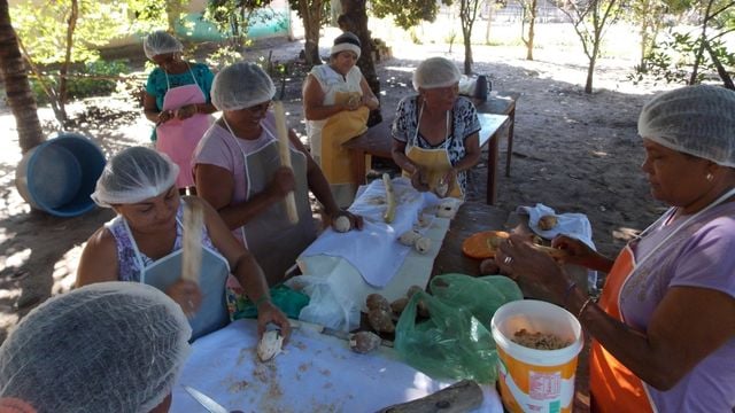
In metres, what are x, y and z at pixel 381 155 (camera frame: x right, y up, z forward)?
(0.13, 0.45, 4.19)

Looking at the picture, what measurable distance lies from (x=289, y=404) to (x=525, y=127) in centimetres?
816

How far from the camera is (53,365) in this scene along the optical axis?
0.81m

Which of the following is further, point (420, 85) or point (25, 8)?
point (25, 8)

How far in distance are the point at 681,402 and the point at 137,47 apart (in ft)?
60.8

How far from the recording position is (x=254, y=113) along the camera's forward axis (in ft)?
7.76

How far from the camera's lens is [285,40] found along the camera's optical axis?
20.8 metres

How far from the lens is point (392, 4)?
14.2 metres

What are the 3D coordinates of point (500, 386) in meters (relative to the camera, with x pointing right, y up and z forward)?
(0.38, -0.51, 1.38)

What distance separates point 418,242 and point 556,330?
1.03 metres

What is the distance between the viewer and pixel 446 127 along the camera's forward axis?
3.22 m

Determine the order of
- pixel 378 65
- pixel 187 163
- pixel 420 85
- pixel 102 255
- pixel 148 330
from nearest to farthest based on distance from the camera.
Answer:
1. pixel 148 330
2. pixel 102 255
3. pixel 420 85
4. pixel 187 163
5. pixel 378 65

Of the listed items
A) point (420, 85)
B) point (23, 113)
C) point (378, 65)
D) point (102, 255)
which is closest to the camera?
point (102, 255)

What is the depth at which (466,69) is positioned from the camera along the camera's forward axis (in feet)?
41.5

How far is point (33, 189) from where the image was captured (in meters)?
5.27

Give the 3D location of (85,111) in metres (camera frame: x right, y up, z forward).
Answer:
(-5.78, 1.94, 9.85)

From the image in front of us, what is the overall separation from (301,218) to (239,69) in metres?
0.88

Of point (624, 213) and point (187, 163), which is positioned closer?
point (187, 163)

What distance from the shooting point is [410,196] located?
2.80 m

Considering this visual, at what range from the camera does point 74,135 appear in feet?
18.1

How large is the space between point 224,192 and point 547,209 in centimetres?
169

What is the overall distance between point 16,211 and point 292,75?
8676 millimetres

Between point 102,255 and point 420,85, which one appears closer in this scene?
point 102,255
